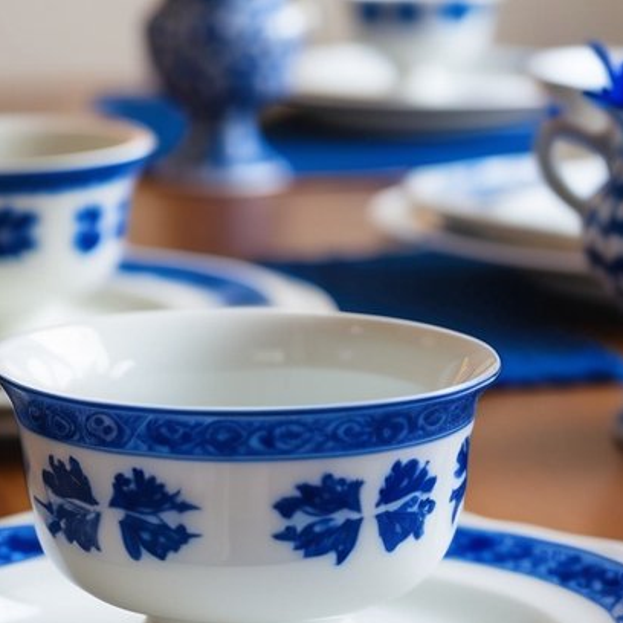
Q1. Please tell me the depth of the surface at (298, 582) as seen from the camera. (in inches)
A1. 31.7

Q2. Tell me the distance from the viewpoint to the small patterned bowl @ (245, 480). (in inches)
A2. 31.3

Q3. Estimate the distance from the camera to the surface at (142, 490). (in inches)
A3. 31.6

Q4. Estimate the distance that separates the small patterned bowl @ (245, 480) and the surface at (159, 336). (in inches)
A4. 4.0

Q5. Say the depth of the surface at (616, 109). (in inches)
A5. 45.3

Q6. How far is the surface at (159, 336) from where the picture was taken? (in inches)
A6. 35.0

